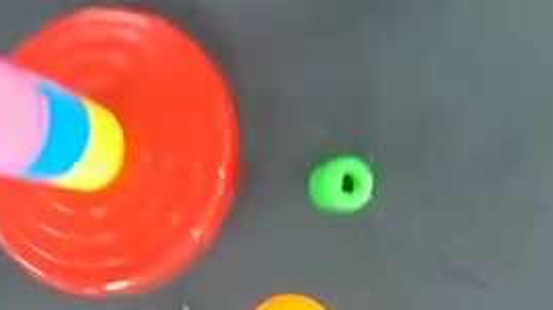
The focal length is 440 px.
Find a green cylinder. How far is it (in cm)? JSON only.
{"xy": [340, 181], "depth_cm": 20.8}
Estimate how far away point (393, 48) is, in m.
0.262
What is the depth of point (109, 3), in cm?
23.7
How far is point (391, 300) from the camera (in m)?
0.270
